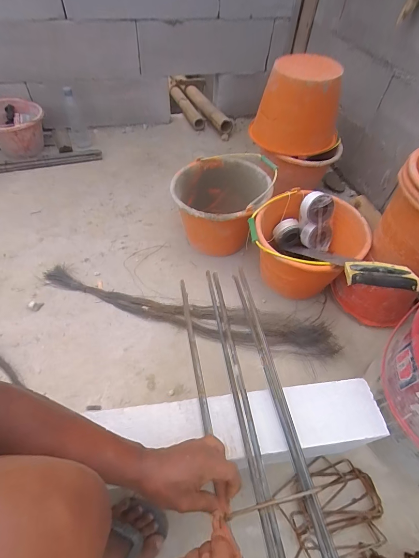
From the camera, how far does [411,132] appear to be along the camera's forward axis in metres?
1.037

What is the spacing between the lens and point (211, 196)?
1145 mm

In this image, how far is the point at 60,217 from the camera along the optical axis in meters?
1.196

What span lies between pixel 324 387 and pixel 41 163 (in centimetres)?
152.3

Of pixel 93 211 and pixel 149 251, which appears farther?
pixel 93 211

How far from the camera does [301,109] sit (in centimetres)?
99.1

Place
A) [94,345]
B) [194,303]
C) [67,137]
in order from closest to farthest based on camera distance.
1. [94,345]
2. [194,303]
3. [67,137]

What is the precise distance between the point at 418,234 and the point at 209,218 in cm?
50.9

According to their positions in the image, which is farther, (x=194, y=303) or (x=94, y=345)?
(x=194, y=303)

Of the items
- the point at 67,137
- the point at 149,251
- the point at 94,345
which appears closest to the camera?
the point at 94,345

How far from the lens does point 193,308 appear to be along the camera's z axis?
909mm

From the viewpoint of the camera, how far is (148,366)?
791 mm

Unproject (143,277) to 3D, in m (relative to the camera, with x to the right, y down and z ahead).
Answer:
(-0.220, -0.006, 1.003)

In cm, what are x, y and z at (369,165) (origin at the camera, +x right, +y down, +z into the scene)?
(65.6, -46.9, 123.6)

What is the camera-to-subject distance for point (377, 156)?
1.179m

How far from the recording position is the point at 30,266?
1.028 m

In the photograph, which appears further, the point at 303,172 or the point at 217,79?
the point at 217,79

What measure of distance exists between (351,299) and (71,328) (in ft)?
2.786

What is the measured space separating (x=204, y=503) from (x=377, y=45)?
1.446 m

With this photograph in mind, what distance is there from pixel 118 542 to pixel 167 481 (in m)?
0.309

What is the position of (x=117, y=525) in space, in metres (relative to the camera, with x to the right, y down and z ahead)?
(-0.173, 0.463, 0.565)

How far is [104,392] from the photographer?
2.481 ft

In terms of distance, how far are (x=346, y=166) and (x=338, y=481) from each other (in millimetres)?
1228
